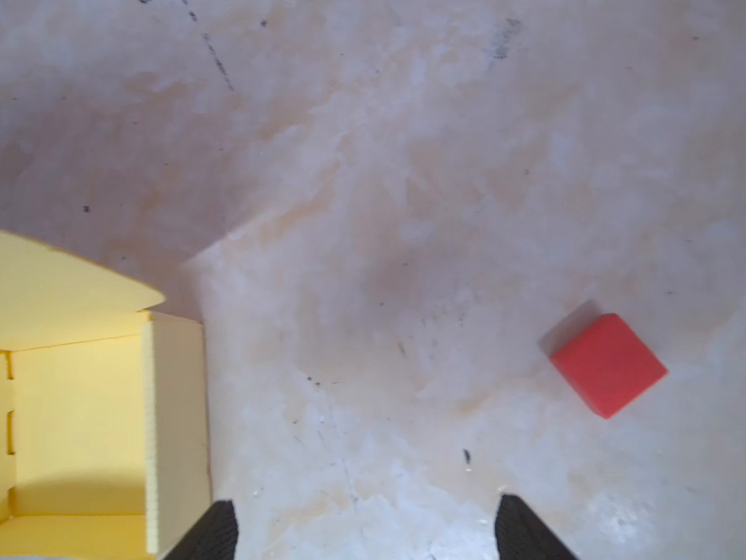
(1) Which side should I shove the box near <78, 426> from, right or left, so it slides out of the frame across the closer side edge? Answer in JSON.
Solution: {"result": "right"}
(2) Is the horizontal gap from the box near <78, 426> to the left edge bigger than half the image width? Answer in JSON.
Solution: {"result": "no"}
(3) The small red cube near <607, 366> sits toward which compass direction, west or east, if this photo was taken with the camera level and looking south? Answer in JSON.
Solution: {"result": "west"}
